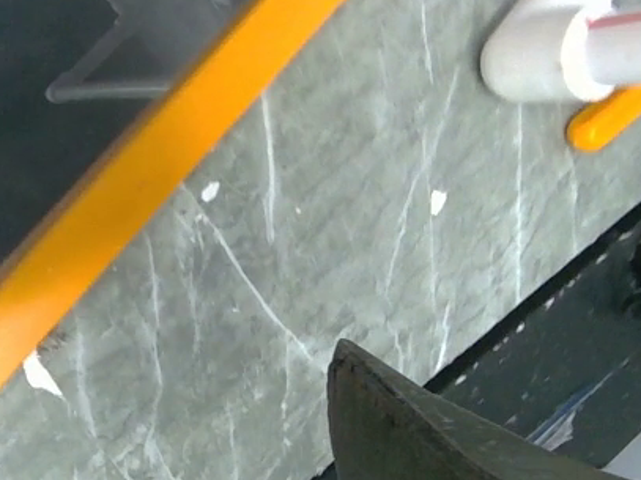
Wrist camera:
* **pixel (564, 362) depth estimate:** 36.9 cm
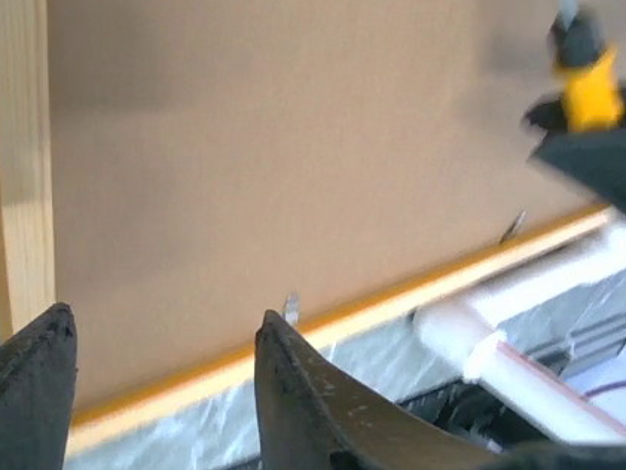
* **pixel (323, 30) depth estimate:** 21.6 cm
